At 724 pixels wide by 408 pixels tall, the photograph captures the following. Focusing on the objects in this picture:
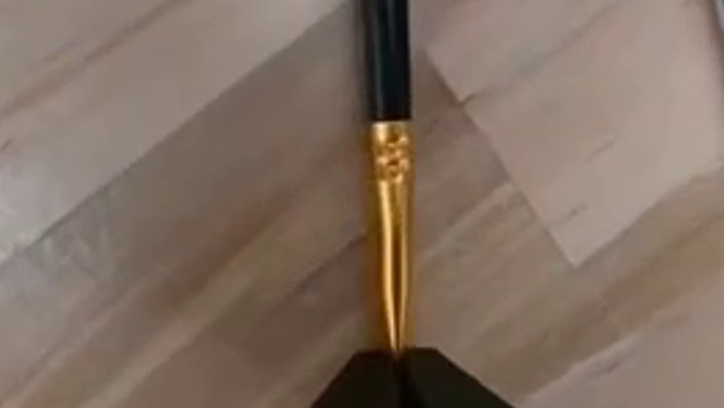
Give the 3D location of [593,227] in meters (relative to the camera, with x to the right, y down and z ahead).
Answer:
(0.026, 0.003, 0.103)

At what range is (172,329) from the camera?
93 mm

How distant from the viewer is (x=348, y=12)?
94 millimetres

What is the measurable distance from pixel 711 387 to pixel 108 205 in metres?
0.074

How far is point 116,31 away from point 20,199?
0.064 ft

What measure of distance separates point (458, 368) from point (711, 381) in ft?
0.108

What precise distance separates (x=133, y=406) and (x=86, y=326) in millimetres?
10

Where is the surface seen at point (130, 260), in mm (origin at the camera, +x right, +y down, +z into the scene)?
(-24, 6, 92)

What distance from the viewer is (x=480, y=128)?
0.098 m

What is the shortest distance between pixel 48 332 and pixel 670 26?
76mm

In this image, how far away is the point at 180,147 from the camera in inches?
3.60

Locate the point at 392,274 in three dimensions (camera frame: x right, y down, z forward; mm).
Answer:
(3, 8, 97)

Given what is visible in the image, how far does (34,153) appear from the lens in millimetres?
88

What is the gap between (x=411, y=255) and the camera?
0.320ft

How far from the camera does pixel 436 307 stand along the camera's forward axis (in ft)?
0.327

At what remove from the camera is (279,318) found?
9.6 centimetres

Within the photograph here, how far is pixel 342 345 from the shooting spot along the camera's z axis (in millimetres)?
98

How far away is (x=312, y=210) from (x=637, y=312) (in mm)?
41
